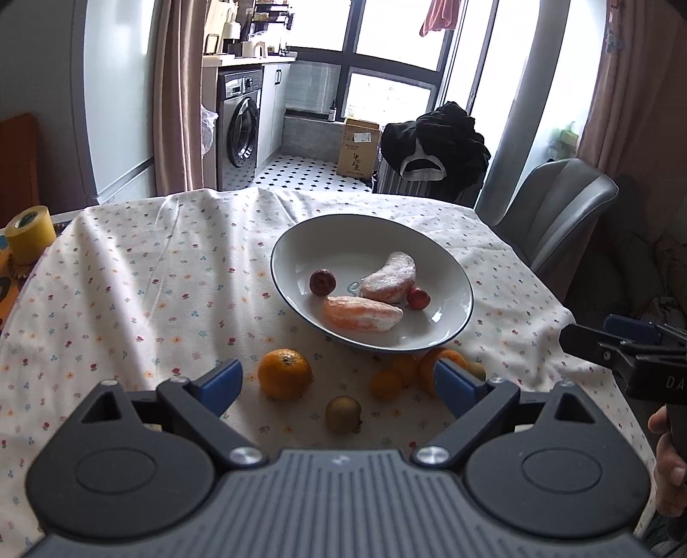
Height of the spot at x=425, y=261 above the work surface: 2.3 centimetres
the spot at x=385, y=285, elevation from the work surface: 2.3 centimetres
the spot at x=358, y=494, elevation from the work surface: 16.4 centimetres
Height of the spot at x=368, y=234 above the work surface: 2.5 centimetres
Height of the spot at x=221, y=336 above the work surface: 0.0 centimetres
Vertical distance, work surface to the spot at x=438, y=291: 1.6 centimetres
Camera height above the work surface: 22.3 centimetres
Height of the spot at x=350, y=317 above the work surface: 2.1 centimetres
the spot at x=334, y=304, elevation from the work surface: 2.3 centimetres
